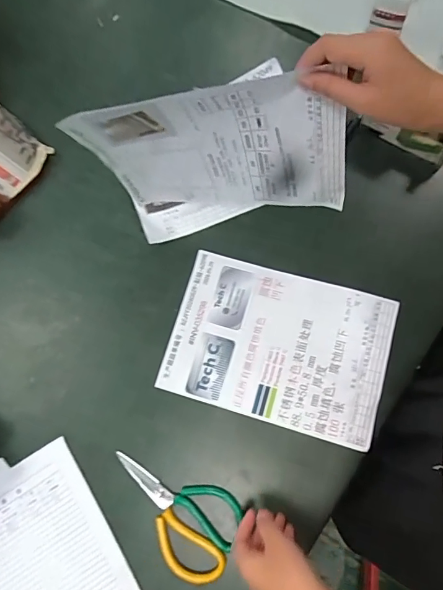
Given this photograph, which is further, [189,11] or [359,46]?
[189,11]

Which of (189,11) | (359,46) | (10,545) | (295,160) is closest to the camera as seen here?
(359,46)

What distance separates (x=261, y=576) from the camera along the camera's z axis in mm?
410

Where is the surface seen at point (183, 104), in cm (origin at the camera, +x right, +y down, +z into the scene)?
(-3.8, -19.1, 42.9)

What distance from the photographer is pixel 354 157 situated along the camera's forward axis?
24.93 inches

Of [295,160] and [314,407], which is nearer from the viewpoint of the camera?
[295,160]

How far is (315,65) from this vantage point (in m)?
0.38

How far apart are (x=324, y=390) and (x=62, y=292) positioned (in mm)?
396

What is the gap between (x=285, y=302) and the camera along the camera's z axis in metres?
0.61

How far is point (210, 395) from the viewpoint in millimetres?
583

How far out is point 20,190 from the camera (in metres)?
0.68

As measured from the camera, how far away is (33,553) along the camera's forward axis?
1.786 ft

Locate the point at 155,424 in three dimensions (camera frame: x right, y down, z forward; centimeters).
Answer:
(-9.0, 17.6, 57.6)

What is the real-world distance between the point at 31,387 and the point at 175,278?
0.820ft

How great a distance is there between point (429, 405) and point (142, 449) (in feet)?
1.20

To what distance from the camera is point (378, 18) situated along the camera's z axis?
0.61 meters

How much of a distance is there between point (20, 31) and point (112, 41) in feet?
0.53

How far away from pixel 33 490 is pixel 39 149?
19.90 inches

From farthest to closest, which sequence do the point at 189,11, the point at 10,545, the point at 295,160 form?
the point at 189,11
the point at 10,545
the point at 295,160

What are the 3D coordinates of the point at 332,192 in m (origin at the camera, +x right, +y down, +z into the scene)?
(0.136, -0.126, 0.523)

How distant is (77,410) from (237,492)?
24.1 cm

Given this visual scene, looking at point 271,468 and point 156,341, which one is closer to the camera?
point 271,468

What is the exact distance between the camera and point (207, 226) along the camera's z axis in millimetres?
646
